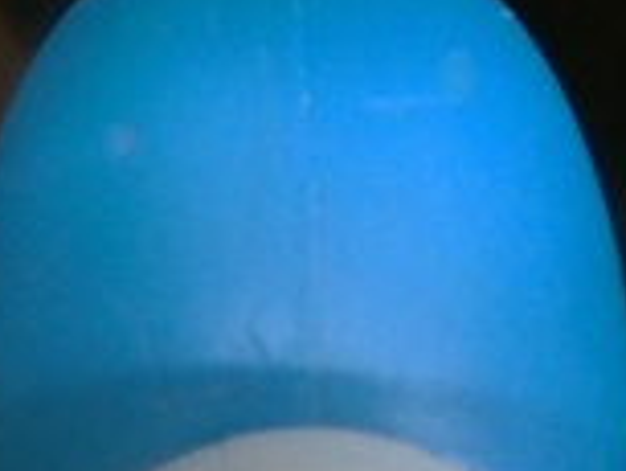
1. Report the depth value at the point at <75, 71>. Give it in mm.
It's about 61 mm away.
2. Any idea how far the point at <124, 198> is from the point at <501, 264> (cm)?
About 2.5 cm.
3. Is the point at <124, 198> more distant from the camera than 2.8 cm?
Yep
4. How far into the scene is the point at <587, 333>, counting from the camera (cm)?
It's roughly 6.6 cm from the lens.
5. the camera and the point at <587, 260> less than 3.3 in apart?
Yep
